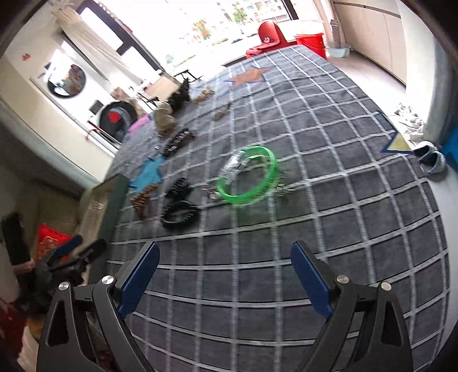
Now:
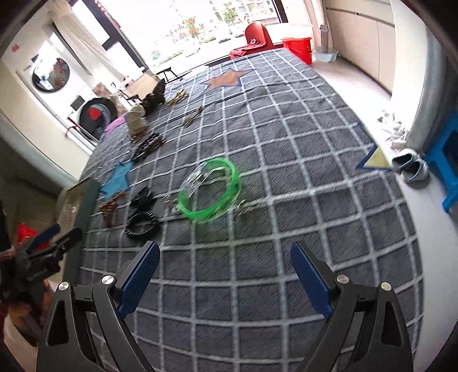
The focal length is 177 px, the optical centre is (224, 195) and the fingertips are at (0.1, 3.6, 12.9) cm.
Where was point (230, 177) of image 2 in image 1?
[268, 163]
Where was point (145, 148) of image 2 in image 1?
[177, 143]
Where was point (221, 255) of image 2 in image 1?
[263, 237]
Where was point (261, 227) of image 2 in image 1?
[301, 207]
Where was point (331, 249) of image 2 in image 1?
[366, 225]
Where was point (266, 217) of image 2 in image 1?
[305, 199]
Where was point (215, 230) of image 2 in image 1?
[256, 213]
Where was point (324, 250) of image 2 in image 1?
[360, 226]
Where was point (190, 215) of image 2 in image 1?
[231, 200]
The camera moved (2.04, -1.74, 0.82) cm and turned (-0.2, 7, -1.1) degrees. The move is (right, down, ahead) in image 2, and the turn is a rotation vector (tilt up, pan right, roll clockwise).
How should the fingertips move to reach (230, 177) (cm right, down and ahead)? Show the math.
Same point in image 1: (268, 163)
Lens distortion: too large to triangulate
Depth ~ 20.6 cm
Right of the camera = (x - centre x) * depth / focal length = (230 - 224) * 20.6 / 177 = 0.7 cm
Down from the camera = (y - centre y) * depth / focal length = (177 - 195) * 20.6 / 177 = -2.1 cm
From the fingertips = (right, down, depth) - fingertips = (0.7, -2.1, 20.6) - (0.1, 3.6, 12.9) = (0.6, -5.7, 7.7) cm
Between the fingers? no
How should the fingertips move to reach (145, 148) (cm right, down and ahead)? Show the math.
Same point in image 1: (177, 143)
Lens distortion: too large to triangulate
Depth ~ 30.9 cm
Right of the camera ~ -15.1 cm
Down from the camera ~ -9.1 cm
From the fingertips = (right, down, depth) - fingertips = (-15.1, -9.1, 30.9) - (0.1, 3.6, 12.9) = (-15.2, -12.7, 18.0) cm
Between the fingers? no
